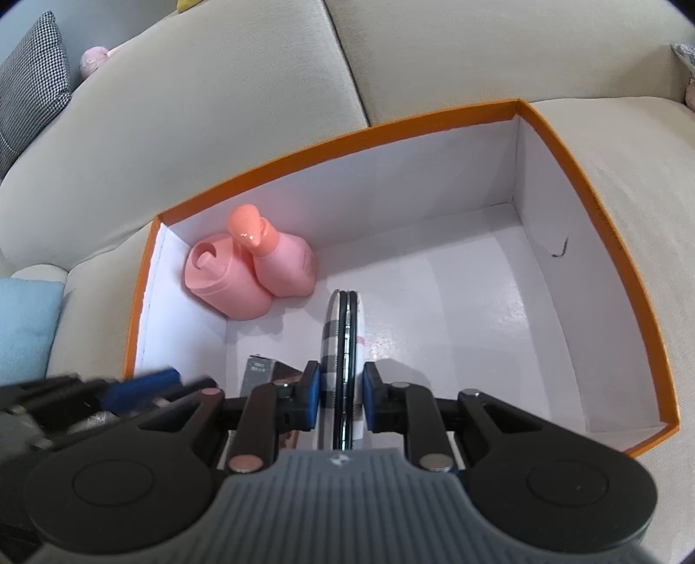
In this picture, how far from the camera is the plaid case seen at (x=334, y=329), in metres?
Approx. 0.128 m.

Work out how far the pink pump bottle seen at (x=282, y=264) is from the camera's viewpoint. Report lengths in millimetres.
Approx. 249 mm.

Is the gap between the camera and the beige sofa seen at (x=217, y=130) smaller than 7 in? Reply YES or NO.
NO.

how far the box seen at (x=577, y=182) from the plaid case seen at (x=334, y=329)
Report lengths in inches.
Approx. 6.1 in.

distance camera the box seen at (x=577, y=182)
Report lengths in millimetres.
Approx. 136 mm.

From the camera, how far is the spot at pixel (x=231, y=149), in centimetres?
Approx. 40.6 cm.

